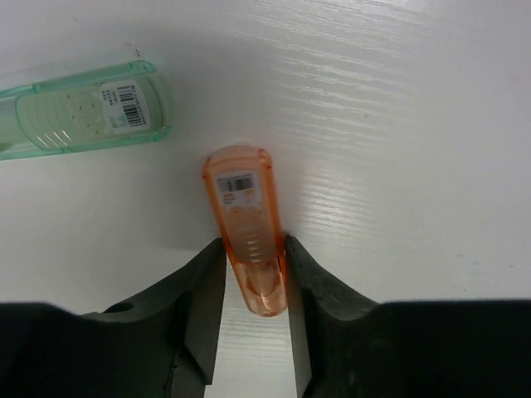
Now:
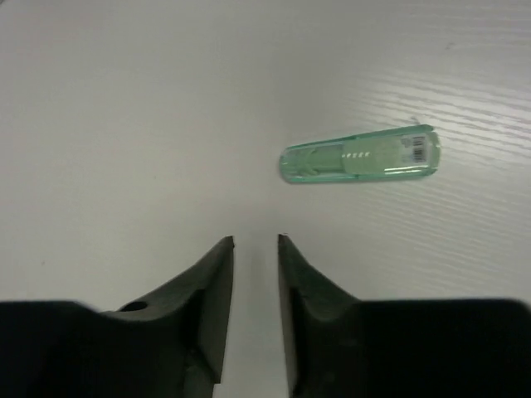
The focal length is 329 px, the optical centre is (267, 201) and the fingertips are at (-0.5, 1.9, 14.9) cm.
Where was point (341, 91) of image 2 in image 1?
out of view
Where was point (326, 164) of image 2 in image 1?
[2, 136]
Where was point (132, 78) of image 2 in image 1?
out of view
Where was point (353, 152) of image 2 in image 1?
[37, 114]
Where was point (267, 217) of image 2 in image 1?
out of view
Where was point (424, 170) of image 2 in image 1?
[149, 136]
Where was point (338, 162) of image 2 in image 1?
[20, 132]
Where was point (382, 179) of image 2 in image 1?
[100, 148]
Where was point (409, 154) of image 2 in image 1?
[119, 115]
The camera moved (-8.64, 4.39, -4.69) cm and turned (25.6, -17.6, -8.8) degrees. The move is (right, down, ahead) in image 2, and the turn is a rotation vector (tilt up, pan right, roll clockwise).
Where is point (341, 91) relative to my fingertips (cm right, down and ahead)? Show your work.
Same point in image 1: out of view, so can't triangulate
Depth by eye ~ 19.2 cm
Right of the camera = (x - centre x) * depth / focal length = (341 - 267) * 19.2 / 329 = 4.3 cm
Down from the camera = (y - centre y) * depth / focal length = (91 - 201) * 19.2 / 329 = -6.4 cm
From the fingertips = (right, down, depth) - fingertips = (4.3, -6.4, 19.2) - (-0.5, 1.9, 14.9) = (4.8, -8.3, 4.3) cm
Between the fingers? no
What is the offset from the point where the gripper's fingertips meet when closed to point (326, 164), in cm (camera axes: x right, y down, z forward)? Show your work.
Same point in image 1: (2, 136)
Lens distortion: small
Without the rotation = (2, 136) rotated by (-25.6, 17.6, 8.8) degrees = (141, 258)
Disparity in x = 141 - 326 = -185 px
Pixels from centre = 141 - 267 = -126 px
Depth = (focal length * move right - pixels from centre * move ahead) / disparity = (329 * (-8.64) - (-126) * (-4.69)) / (-185) = (-2842.56 - 590.94) / (-185) = -3433.5 / (-185) = 18.6 cm
Right of the camera = (x - centre x) * depth / focal length = (326 - 267) * 18.6 / 329 = 3.3 cm
Down from the camera = (y - centre y) * depth / focal length = (164 - 201) * 18.6 / 329 = -2.1 cm
From the fingertips = (right, down, depth) - fingertips = (3.3, -2.1, 18.6) - (-0.5, 1.9, 14.9) = (3.8, -4.0, 3.7) cm
Between the fingers? no
